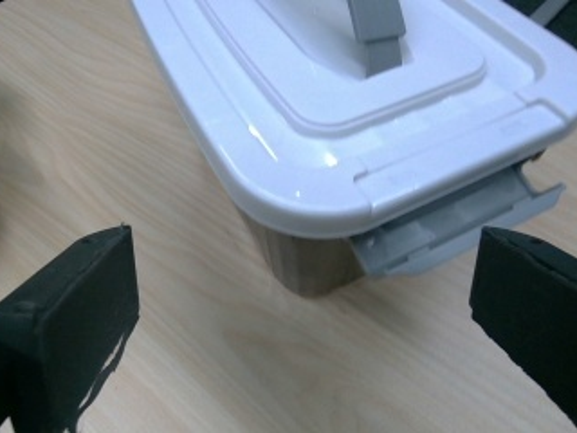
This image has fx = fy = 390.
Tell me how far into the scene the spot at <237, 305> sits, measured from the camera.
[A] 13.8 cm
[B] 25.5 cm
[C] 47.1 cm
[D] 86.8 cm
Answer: B
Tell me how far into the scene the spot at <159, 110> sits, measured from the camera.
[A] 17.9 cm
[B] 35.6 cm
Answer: B
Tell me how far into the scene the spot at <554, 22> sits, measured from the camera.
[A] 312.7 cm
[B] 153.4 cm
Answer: B
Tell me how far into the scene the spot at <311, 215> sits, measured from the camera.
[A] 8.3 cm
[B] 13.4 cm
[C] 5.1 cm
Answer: B
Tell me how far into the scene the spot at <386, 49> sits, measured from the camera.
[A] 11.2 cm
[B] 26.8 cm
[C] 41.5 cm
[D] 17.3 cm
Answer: D
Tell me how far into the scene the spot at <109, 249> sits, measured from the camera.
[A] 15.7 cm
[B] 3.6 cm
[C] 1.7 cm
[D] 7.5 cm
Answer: D
